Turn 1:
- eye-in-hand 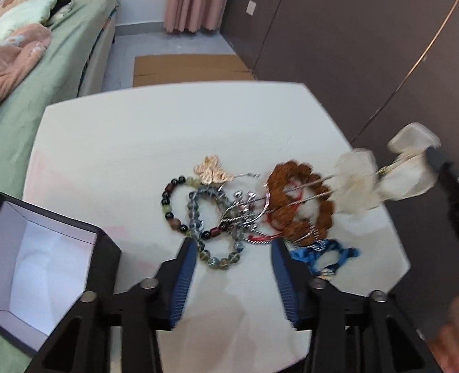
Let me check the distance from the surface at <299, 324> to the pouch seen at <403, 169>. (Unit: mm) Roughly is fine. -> Around 137 mm
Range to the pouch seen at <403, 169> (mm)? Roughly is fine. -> Around 121 mm
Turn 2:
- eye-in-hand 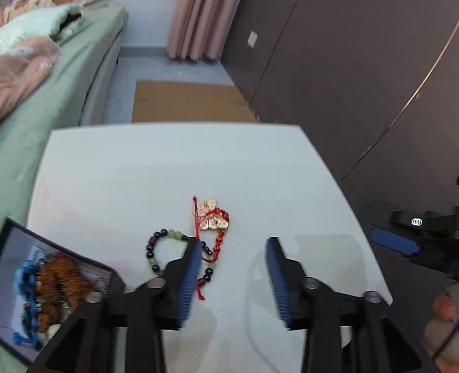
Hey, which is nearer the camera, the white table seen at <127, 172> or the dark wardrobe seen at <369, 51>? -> The white table
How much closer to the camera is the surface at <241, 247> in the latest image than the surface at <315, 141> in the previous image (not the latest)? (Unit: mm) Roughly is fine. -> 55 mm
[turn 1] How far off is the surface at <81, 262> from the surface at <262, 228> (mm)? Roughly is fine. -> Around 166 mm
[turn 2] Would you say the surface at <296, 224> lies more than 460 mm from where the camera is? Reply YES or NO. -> NO
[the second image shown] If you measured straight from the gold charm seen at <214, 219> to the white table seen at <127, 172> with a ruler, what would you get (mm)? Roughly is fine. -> Around 116 mm
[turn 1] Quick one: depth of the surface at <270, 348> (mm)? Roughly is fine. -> Around 138 mm
